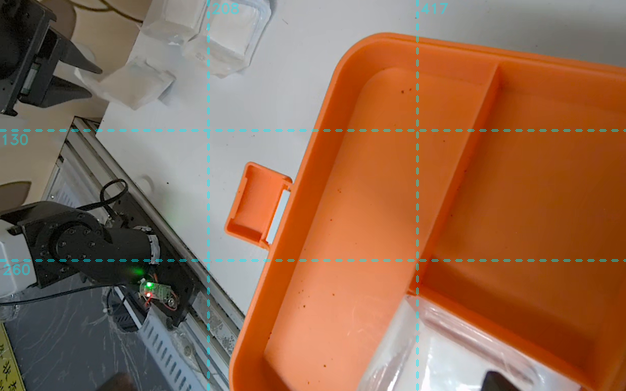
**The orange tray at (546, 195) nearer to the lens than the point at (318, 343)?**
yes

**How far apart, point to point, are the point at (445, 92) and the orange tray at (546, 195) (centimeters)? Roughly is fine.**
About 7 centimeters.

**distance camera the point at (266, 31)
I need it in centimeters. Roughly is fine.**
39 centimeters, roughly.

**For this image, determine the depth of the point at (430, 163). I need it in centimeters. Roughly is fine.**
Close to 19 centimeters.

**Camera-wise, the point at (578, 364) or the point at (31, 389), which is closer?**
The point at (578, 364) is in front.

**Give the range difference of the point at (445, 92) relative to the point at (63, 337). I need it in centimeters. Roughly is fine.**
I'd say -33 centimeters.

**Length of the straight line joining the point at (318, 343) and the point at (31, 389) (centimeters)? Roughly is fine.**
I'd say 61 centimeters.

